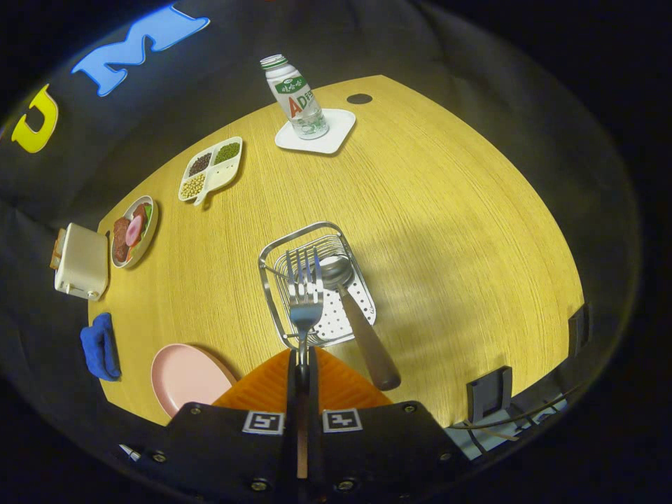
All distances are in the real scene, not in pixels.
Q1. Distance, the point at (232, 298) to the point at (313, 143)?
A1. about 29.9 centimeters

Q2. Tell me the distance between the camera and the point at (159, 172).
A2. about 49.9 centimeters

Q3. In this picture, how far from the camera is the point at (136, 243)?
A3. about 35.2 centimeters

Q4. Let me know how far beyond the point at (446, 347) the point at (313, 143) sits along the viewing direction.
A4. about 14.7 centimeters

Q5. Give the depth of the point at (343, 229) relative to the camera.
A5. about 26.9 centimeters

